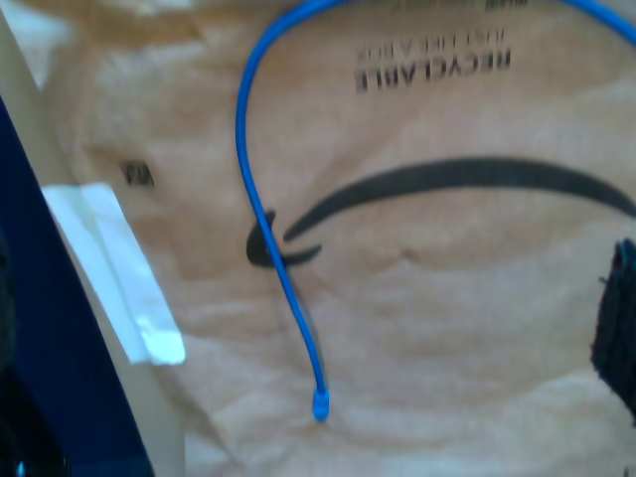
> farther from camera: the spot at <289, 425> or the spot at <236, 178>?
the spot at <289, 425>
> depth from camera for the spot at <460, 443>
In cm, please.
~51.4 cm
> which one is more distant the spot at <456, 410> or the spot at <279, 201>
the spot at <456, 410>
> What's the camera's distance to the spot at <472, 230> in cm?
~42.6 cm
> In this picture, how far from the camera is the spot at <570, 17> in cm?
~35.5 cm
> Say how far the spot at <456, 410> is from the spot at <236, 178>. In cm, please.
~26.9 cm
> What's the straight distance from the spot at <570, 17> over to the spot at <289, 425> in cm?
~36.8 cm
